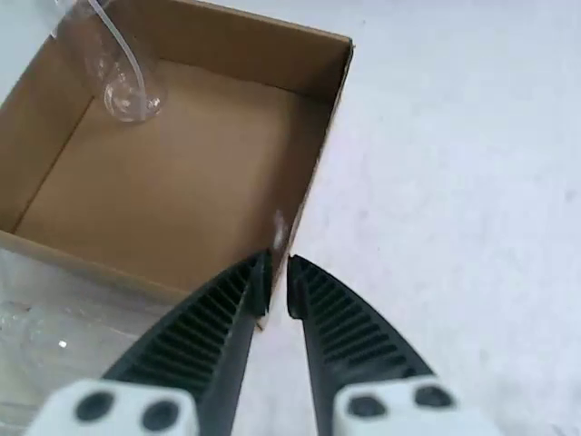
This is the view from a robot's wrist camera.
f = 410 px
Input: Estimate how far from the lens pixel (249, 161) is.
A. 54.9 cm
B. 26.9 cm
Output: B. 26.9 cm
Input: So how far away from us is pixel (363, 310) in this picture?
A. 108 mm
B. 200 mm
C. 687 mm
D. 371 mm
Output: A. 108 mm
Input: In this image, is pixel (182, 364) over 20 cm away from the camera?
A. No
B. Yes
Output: A. No
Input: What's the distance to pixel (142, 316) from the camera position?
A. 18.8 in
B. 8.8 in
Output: B. 8.8 in
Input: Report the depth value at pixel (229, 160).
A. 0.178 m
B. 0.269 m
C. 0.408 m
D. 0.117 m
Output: B. 0.269 m
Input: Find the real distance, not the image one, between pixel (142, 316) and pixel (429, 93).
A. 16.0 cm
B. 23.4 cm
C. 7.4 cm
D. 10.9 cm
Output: B. 23.4 cm
